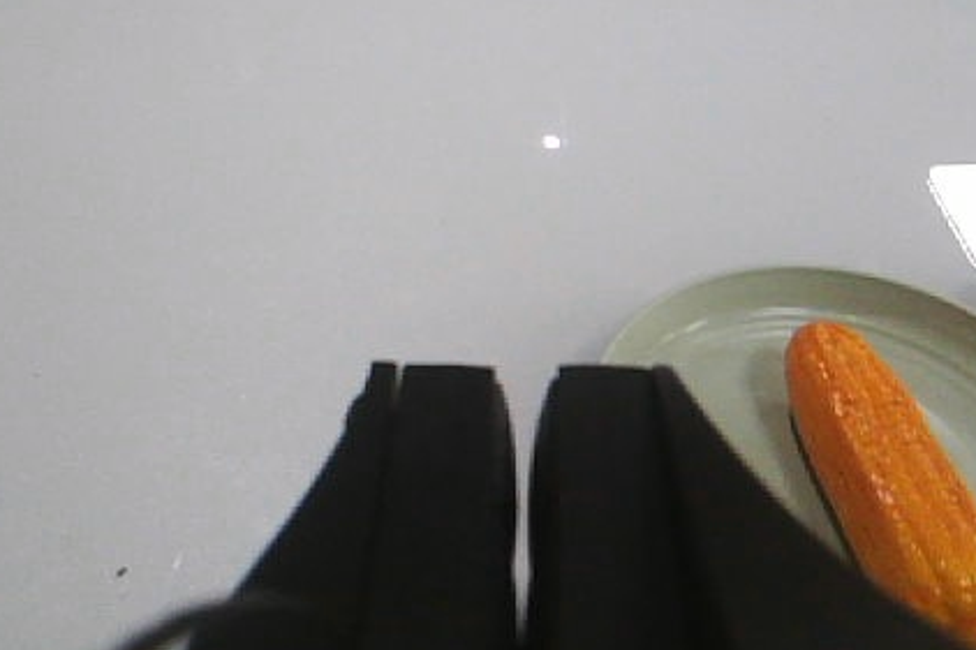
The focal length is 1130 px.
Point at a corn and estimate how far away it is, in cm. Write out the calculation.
Location: (921, 537)
Edge pixels: (839, 524), (948, 458)
Size in the image = √((948 − 839)² + (524 − 458)²) = 127 px
Real size ≈ 4.3 cm
Distance = focal length × real size / size in the image = 1130 × 4.3 / 127 = 38.3 cm
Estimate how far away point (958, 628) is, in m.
0.35
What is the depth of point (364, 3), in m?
0.72
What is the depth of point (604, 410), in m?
0.10
